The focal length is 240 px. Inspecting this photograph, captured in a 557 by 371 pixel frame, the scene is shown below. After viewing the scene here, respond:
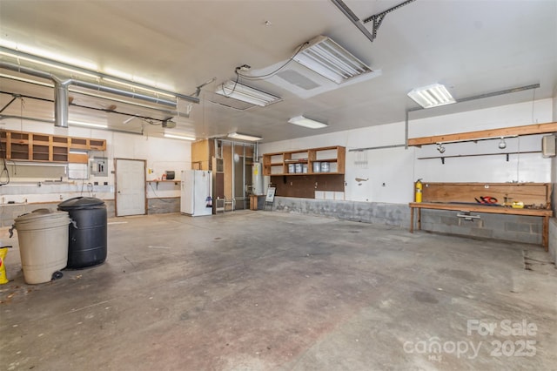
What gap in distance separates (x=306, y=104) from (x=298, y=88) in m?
0.97

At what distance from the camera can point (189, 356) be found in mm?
1701

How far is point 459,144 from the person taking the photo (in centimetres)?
572

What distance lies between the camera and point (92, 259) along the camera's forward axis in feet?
11.4

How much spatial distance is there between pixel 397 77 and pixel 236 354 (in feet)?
13.8

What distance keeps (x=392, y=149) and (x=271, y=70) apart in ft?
15.7

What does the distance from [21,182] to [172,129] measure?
13.8 feet

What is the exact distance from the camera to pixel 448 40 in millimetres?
2844

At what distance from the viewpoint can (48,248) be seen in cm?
297

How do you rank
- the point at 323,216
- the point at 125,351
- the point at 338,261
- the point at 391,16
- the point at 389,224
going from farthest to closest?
1. the point at 323,216
2. the point at 389,224
3. the point at 338,261
4. the point at 391,16
5. the point at 125,351

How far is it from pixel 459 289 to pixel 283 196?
733 cm

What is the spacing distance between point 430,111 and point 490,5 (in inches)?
146

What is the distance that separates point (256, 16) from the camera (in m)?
2.46

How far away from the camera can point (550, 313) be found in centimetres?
227

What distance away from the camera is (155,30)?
266cm

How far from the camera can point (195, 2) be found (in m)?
2.26

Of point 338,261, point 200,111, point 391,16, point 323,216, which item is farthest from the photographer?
point 323,216

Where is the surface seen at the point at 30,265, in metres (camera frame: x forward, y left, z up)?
(2.89, 2.98, -0.95)

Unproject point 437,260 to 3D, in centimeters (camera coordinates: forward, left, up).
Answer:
(377, -248, -118)

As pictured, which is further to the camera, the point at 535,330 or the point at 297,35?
the point at 297,35

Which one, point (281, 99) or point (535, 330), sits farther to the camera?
point (281, 99)

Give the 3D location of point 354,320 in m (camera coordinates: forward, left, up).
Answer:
(2.16, -0.68, -1.21)

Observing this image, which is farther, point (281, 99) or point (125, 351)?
point (281, 99)
